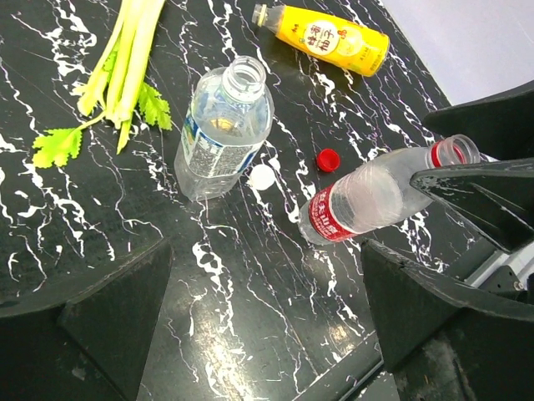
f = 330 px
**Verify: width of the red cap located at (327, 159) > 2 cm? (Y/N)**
Y

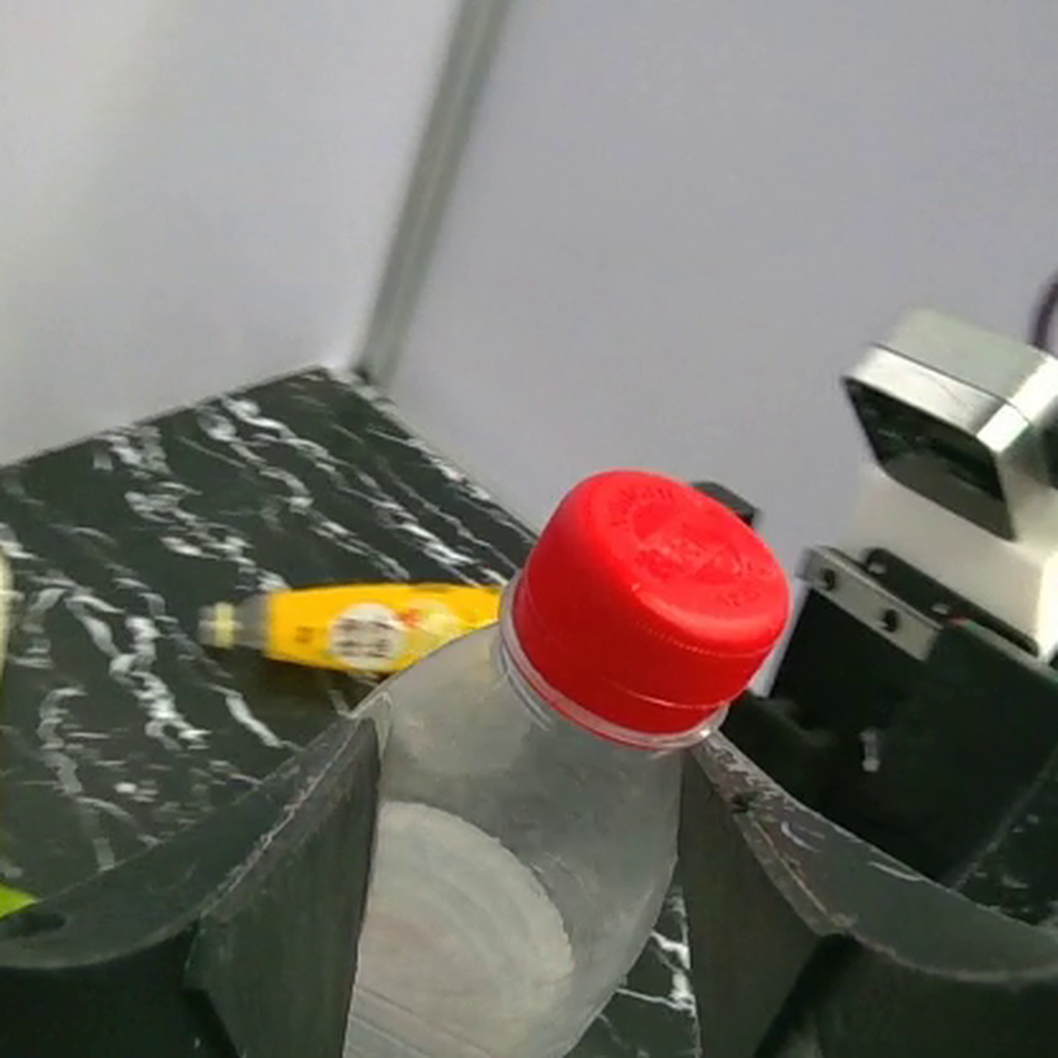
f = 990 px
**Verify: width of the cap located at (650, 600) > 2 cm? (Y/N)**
Y

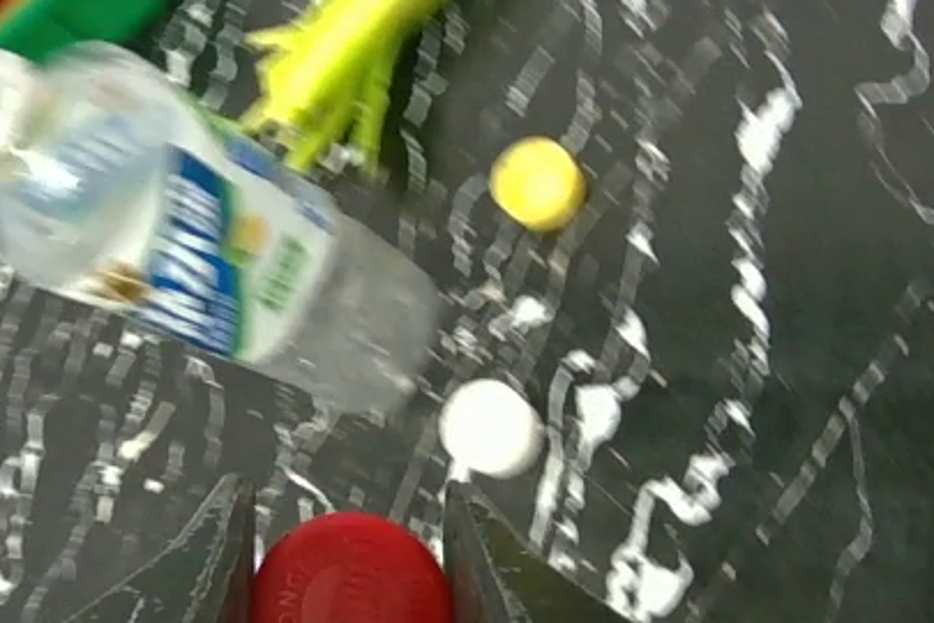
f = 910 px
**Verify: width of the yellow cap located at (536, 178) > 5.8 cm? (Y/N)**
N

